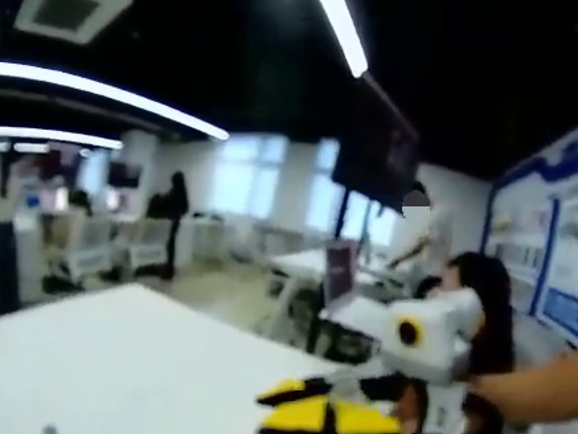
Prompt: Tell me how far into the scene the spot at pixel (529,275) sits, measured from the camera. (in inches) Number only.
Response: 67.2

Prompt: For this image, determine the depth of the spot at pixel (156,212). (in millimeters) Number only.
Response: 2804

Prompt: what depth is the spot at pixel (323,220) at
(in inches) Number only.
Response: 176.4

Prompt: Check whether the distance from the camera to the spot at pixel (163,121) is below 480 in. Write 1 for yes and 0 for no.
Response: 1

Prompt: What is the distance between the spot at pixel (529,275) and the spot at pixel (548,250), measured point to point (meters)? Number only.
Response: 0.338

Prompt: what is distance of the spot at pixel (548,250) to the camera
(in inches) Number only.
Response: 58.8

